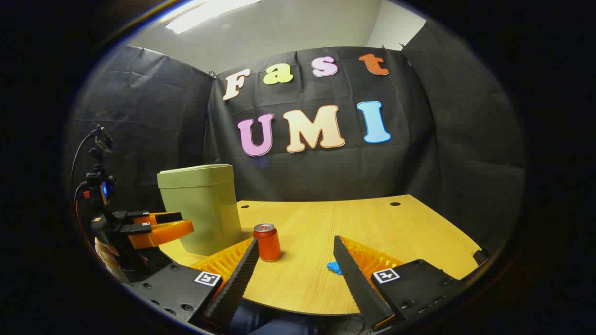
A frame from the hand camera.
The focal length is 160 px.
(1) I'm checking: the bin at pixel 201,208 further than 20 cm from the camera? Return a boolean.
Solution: True
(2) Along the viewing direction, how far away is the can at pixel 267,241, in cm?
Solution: 30.4
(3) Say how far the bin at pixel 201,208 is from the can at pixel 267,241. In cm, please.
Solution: 18.2
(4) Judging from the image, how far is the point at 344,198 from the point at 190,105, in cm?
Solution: 137.4
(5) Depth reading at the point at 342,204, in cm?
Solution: 73.2
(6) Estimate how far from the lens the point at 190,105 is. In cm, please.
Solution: 96.9
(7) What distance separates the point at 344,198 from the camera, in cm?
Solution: 86.6
